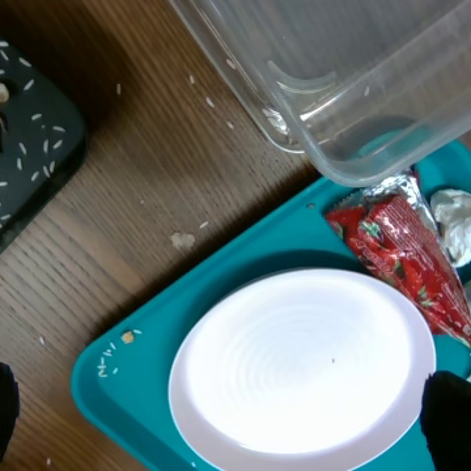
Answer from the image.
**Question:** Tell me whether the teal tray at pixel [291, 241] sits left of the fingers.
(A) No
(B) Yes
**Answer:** (A)

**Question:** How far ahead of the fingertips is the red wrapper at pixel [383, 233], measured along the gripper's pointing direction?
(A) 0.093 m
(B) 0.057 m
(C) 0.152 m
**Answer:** (C)

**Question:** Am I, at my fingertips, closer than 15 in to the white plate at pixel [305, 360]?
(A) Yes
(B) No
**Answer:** (A)

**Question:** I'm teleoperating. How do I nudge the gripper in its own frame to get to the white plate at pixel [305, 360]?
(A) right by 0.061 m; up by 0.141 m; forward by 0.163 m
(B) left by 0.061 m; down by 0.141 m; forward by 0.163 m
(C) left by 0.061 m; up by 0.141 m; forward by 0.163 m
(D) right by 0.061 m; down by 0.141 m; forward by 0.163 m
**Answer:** (D)

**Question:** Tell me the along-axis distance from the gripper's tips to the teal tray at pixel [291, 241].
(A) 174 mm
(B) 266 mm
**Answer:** (A)

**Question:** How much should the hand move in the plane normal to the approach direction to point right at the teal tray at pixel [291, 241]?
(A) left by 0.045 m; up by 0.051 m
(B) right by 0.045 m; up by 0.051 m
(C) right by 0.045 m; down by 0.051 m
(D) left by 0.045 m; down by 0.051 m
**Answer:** (C)

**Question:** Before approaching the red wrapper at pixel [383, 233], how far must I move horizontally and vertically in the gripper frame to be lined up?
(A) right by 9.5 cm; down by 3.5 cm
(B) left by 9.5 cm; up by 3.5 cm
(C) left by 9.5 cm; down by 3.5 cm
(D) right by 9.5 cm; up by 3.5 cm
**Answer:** (A)

